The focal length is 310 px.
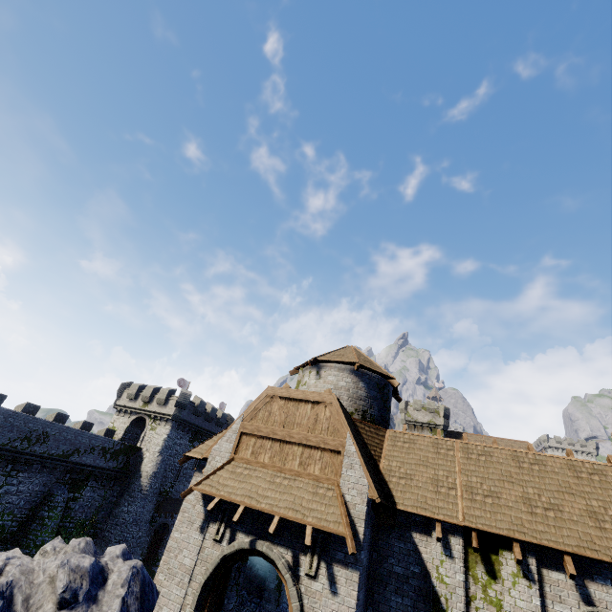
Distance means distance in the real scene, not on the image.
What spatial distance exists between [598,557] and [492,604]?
343 centimetres

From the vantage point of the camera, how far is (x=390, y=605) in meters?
10.4

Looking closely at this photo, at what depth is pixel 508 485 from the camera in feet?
37.8

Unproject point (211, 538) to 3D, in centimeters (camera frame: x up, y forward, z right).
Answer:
(-804, 1057, -325)

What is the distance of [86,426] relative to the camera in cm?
3297

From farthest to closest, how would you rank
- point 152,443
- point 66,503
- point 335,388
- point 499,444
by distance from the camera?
point 499,444 → point 152,443 → point 66,503 → point 335,388

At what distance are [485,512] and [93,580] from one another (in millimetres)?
13444

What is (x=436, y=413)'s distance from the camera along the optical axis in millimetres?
51031

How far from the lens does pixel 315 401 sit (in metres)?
12.2

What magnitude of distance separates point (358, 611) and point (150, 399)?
116 ft

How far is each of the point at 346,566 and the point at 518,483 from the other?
7361 mm

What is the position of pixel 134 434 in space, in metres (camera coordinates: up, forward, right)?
(-15.81, 37.62, -21.11)

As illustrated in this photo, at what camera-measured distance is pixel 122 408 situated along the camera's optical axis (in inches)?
1505

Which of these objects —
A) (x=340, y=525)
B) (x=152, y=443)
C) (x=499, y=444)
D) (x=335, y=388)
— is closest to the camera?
(x=340, y=525)

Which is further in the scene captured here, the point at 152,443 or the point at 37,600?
the point at 152,443

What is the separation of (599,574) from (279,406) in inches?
442

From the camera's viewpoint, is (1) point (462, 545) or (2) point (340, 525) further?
(1) point (462, 545)

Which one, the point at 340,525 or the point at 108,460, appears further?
the point at 108,460

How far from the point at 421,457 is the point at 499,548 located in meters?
3.70

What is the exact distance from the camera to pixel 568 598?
9203 mm

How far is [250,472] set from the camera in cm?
1121

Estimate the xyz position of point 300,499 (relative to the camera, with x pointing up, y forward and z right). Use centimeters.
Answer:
(-631, 997, -17)

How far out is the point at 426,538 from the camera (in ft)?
36.2
